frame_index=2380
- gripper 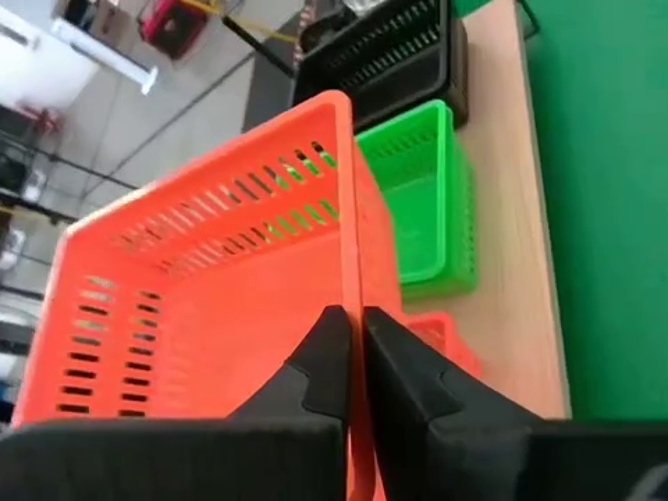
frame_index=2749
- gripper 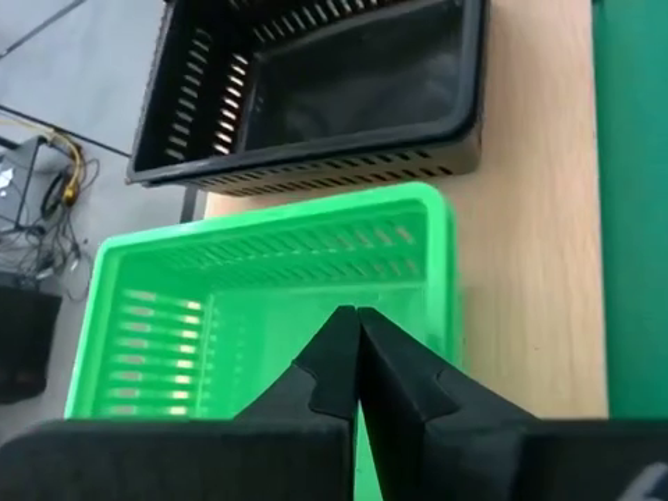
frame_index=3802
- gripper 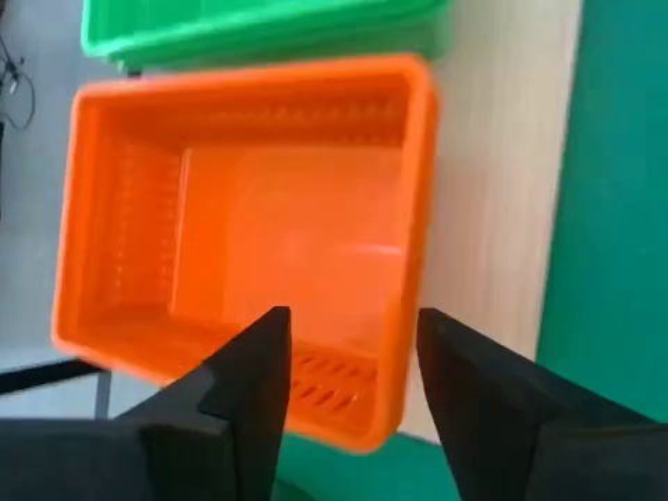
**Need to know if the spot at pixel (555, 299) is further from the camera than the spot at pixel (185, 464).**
Yes.

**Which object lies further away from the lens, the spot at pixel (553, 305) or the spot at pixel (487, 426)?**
The spot at pixel (553, 305).

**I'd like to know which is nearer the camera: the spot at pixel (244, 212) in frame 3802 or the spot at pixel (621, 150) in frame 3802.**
The spot at pixel (621, 150) in frame 3802.

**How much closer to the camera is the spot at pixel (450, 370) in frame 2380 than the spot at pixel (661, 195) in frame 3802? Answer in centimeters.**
12.2 centimeters.

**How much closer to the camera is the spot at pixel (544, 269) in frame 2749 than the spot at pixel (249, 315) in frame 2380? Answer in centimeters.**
4.8 centimeters.

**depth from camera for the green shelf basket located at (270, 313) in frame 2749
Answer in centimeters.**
Approx. 20.1 centimeters.

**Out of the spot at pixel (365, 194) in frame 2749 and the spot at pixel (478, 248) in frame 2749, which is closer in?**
The spot at pixel (365, 194) in frame 2749.

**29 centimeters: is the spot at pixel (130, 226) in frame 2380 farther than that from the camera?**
No.

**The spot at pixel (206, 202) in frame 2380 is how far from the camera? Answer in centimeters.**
Approx. 18.4 centimeters.

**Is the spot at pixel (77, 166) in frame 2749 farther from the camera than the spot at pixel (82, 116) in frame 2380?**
No.

